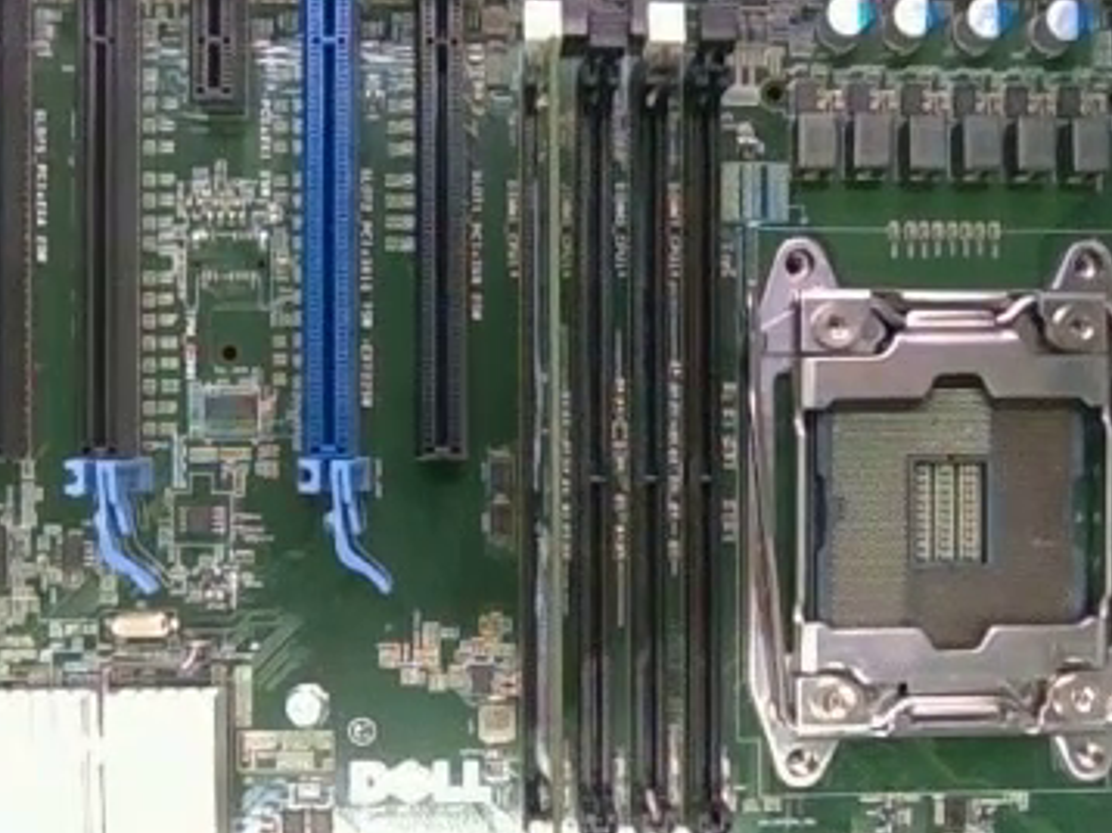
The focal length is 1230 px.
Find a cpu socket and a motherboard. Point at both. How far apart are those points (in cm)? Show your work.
Cpu socket: at (952, 529), depth ~ 23.6 cm
Motherboard: at (619, 290), depth ~ 23.5 cm
Difference in the image plane ~ 7.9 cm
Depth difference = 23.6 - 23.5 = 0.1 cm
Distance = sqrt(difference in the image plane**2 + depth difference**2) = sqrt(7.9**2 + 0.1**2) = 7.9 cm
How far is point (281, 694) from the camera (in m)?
0.234
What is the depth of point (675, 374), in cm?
23.5
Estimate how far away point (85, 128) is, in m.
0.228
